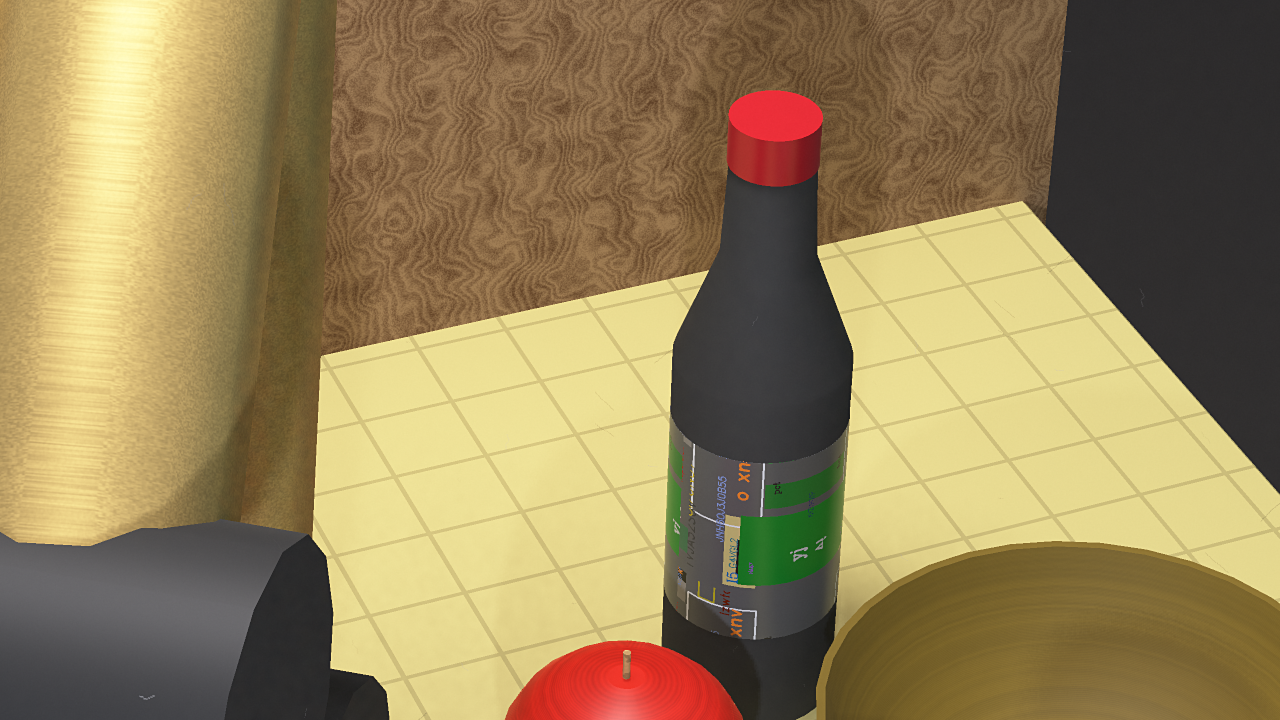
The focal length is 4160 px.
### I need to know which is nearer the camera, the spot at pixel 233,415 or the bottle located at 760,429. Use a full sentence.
Checking the spot at pixel 233,415 against the bottle located at 760,429, the one with less depth is the spot at pixel 233,415.

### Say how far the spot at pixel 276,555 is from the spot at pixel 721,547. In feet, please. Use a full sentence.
Between the spot at pixel 276,555 and the spot at pixel 721,547, the distance is 1.6 feet.

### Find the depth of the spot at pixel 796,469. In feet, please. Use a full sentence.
The depth at the spot at pixel 796,469 is 4.5 feet.

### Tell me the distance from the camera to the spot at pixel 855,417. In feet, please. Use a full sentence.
The picture puts the spot at pixel 855,417 at a depth of 5.2 feet.

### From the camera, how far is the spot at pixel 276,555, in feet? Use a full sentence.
Along the camera's viewing axis, the spot at pixel 276,555 is 3.0 feet out.

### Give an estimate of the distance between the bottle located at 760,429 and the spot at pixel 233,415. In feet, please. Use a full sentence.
A string stretched from the bottle located at 760,429 to the spot at pixel 233,415 would measure 1.4 feet.

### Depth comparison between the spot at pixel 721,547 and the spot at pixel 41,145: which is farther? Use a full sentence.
Of the spot at pixel 721,547 and the spot at pixel 41,145, the one with the larger depth is the spot at pixel 721,547.

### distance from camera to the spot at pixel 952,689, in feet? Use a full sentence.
The z-distance from the camera to the spot at pixel 952,689 is 4.7 feet.

